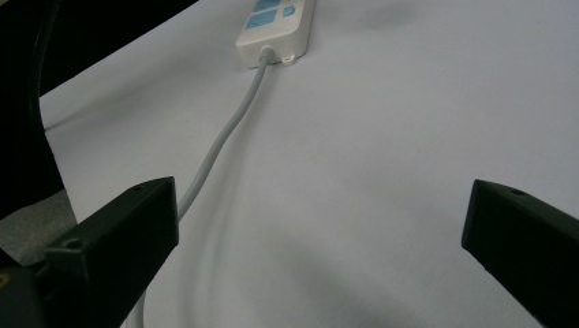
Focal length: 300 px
**which one closer to camera, the surface at (x=508, y=18) or the strip at (x=276, y=23)?
A) the strip at (x=276, y=23)
B) the surface at (x=508, y=18)**
B

**which one closer to camera, the surface at (x=337, y=268) or the surface at (x=130, y=280)?
A) the surface at (x=337, y=268)
B) the surface at (x=130, y=280)**
B

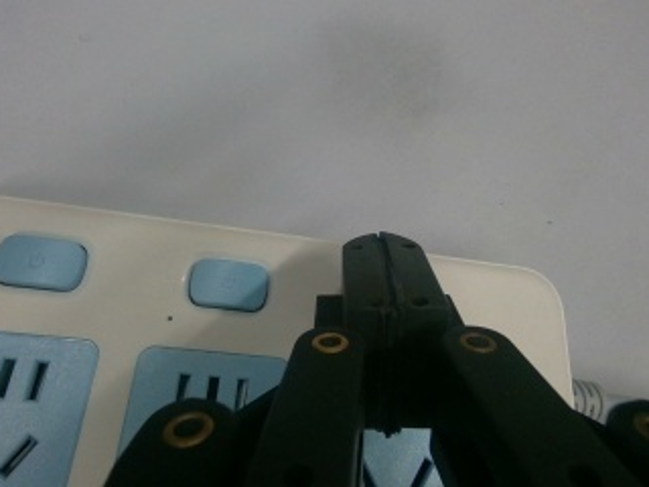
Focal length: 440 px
**which one closer to camera, the surface at (x=149, y=141) or the surface at (x=293, y=321)?
A) the surface at (x=149, y=141)
B) the surface at (x=293, y=321)**
B

**which one closer to camera, the surface at (x=617, y=203) or the cream power strip at (x=244, y=266)?
A) the surface at (x=617, y=203)
B) the cream power strip at (x=244, y=266)**
B

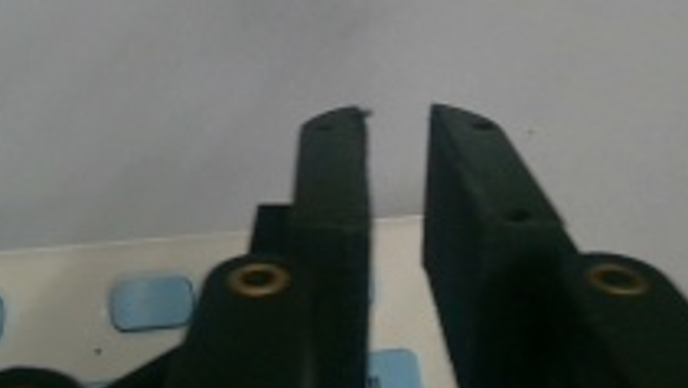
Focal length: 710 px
**which one closer to camera, the strip at (x=47, y=275) or the surface at (x=138, y=207)?
A) the strip at (x=47, y=275)
B) the surface at (x=138, y=207)**
A

